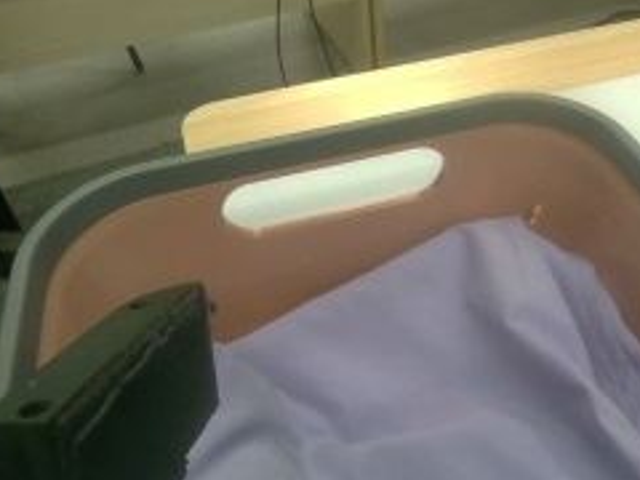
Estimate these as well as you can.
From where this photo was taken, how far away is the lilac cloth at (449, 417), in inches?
7.5 inches.
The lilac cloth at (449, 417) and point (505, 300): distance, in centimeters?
4.6 centimeters.
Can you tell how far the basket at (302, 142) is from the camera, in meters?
0.204 meters.
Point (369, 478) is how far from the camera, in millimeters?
176 millimeters.
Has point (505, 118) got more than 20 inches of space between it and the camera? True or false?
False.
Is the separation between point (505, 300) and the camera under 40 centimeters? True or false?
True.
